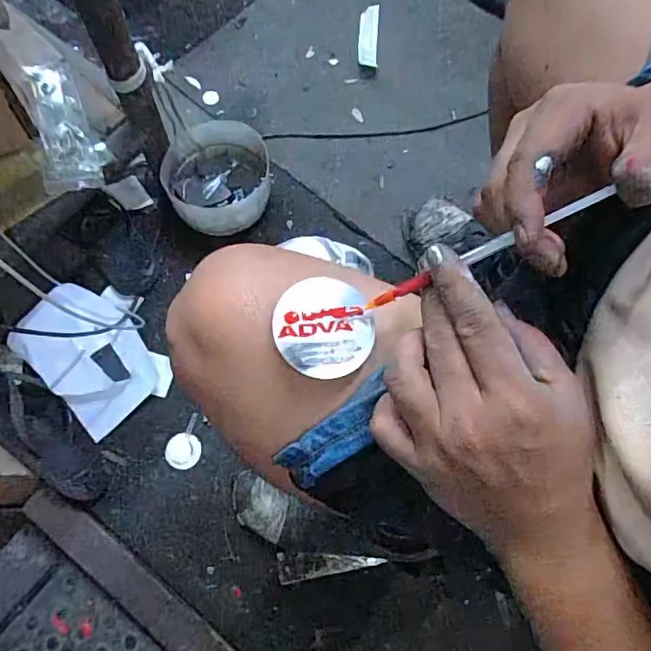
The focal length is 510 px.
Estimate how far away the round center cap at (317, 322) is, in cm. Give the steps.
Edges: (271, 328), (375, 328)
True size ≈ 5.9 cm
Size in the image = 375 - 271 = 104 px
Distance from the camera = focal length · true size / size in the image = 510 · 5.9 / 104 = 28.9 cm
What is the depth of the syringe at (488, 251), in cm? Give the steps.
Edges: (366, 309), (614, 187)
True size ≈ 14.4 cm
Size in the image = √((614 - 366)² + (309 - 187)²) = 276 px
Distance from the camera = focal length · true size / size in the image = 510 · 14.4 / 276 = 26.6 cm
